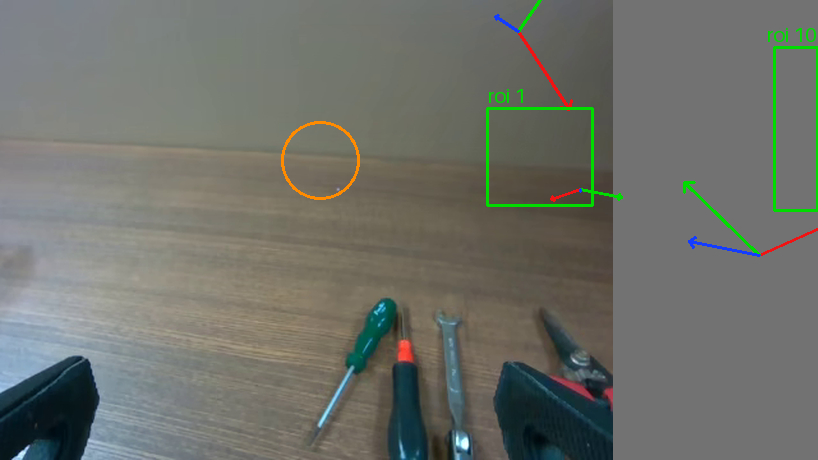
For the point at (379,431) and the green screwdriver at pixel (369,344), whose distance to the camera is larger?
the green screwdriver at pixel (369,344)
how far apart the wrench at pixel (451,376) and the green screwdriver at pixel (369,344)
0.060 m
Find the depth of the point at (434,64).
0.533 m
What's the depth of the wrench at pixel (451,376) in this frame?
0.295 m
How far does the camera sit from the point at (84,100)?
0.638 m
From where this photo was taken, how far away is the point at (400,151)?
0.605 m
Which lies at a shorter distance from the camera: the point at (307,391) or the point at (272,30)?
the point at (307,391)
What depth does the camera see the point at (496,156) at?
0.587 m
